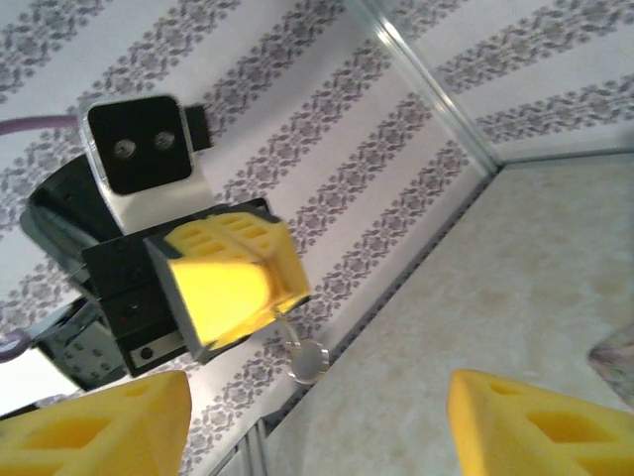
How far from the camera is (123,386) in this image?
81 millimetres

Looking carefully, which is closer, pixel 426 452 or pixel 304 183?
pixel 426 452

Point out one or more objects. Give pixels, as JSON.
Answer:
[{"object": "small silvery key", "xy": [309, 360]}]

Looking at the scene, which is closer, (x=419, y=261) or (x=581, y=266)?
(x=581, y=266)

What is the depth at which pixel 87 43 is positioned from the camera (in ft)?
2.118

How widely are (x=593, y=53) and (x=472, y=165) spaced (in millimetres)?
355

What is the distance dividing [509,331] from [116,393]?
510 millimetres

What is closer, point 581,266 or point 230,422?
point 581,266

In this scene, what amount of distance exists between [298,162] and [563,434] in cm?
71.9

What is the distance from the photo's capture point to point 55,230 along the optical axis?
24.1 cm

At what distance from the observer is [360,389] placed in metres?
0.633

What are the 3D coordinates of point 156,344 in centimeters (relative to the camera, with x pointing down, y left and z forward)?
(5.0, 8.0, 19.1)

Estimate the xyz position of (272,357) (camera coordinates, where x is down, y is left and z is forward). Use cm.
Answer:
(23.5, 9.0, 79.5)

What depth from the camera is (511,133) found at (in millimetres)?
749

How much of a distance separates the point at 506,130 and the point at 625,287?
0.429m

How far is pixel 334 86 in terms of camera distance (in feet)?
2.485

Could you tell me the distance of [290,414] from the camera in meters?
0.732

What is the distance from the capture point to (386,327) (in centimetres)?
70.3
